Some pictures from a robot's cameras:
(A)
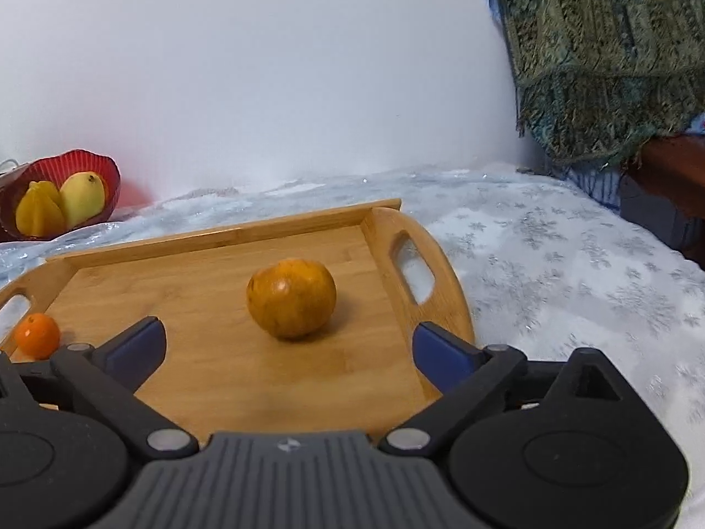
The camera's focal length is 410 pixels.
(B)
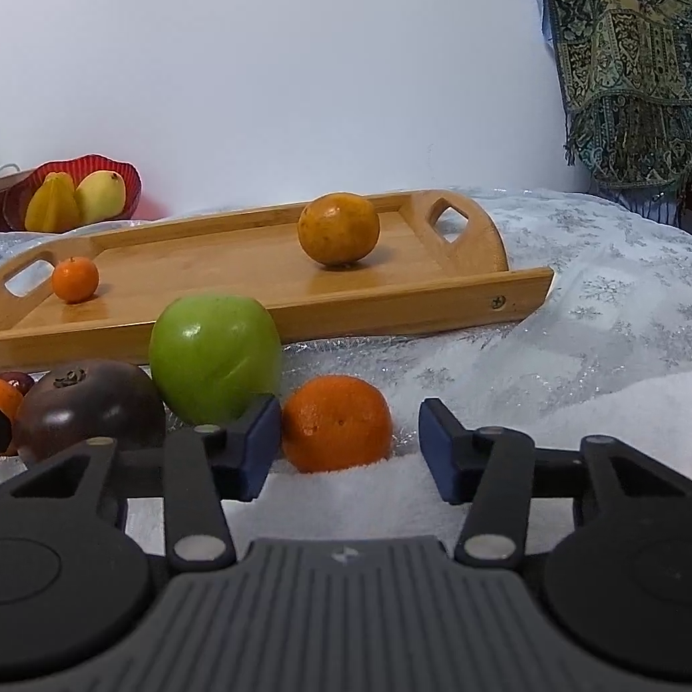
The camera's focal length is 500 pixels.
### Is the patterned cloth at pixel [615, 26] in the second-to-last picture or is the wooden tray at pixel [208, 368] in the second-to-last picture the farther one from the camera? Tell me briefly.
The patterned cloth is further.

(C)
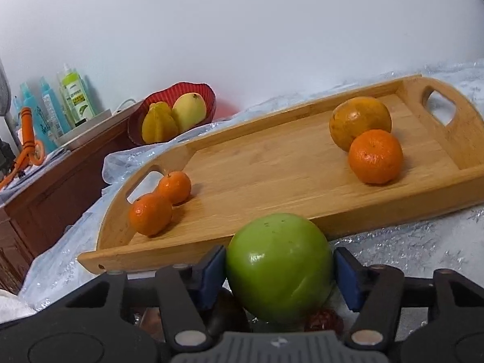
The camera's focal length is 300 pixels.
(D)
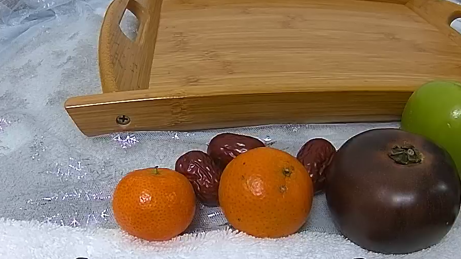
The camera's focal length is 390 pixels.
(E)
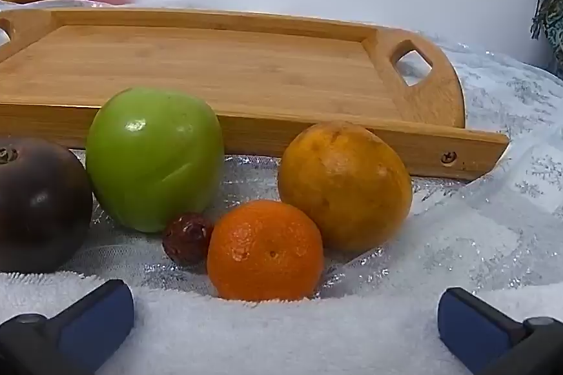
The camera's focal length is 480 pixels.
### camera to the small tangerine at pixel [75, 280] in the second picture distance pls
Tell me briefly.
It's 0.314 m away.

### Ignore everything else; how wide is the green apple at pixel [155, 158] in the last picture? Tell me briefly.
Approximately 0.054 m.

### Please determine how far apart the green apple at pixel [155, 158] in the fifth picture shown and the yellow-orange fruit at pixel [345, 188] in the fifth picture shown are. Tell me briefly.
Somewhere around 0.069 m.

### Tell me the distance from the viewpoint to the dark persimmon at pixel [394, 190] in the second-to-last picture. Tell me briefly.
That's 0.147 m.

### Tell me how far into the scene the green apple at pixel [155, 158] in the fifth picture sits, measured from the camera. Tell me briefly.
Somewhere near 0.170 m.

